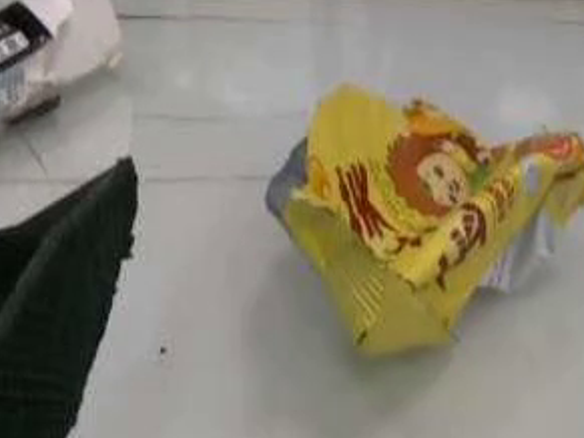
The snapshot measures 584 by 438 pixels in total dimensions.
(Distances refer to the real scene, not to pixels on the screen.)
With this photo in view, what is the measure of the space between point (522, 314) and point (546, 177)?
3.0 cm

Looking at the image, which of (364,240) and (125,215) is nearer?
(125,215)

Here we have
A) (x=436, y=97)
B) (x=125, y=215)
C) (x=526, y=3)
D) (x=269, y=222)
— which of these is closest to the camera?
(x=125, y=215)

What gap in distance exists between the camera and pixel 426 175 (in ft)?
0.580

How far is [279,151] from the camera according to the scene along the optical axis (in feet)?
0.797

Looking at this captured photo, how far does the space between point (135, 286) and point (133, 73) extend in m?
0.115

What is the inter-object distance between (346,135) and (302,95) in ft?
0.350

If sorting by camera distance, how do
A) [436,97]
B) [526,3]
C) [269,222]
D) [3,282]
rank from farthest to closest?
[526,3] → [436,97] → [269,222] → [3,282]

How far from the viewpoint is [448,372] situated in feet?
0.552

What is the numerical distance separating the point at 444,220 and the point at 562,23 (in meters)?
0.192

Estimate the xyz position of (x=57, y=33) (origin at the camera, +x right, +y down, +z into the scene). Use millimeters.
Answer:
(-93, -56, 263)

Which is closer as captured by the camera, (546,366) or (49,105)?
(546,366)

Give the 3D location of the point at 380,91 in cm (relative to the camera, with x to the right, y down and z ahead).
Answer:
(3.8, -4.1, 27.1)

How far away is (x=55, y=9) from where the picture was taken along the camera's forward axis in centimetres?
26.7

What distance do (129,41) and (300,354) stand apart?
0.184 m

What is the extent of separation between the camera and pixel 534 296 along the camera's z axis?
18.5 cm

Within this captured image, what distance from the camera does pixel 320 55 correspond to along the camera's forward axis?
0.297 metres

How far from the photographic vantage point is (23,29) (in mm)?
258

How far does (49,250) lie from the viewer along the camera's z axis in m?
0.092

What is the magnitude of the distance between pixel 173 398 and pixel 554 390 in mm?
97

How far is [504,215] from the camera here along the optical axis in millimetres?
171

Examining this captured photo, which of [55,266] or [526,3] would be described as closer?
[55,266]

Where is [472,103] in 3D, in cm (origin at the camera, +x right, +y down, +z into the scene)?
(7.6, -3.6, 26.2)
